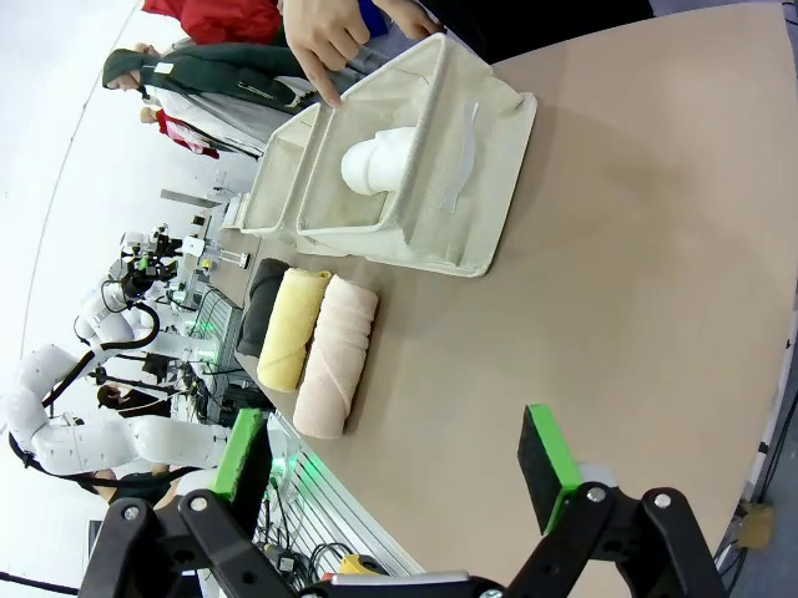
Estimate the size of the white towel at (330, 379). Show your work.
Real size ≈ 20.8 cm
Endpoints: (316, 436), (355, 285)
Size in the image = √((355 - 316)² + (436 - 285)²) = 156 px
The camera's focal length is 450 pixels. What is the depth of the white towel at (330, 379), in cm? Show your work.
Depth = focal length × real size / size in the image = 450 × 20.8 / 156 = 60.0 cm
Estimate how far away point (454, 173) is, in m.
0.42
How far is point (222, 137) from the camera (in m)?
2.25
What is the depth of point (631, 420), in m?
0.29
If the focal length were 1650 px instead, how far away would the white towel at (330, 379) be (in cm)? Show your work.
Depth = focal length × real size / size in the image = 1650 × 20.8 / 156 = 220.0 cm
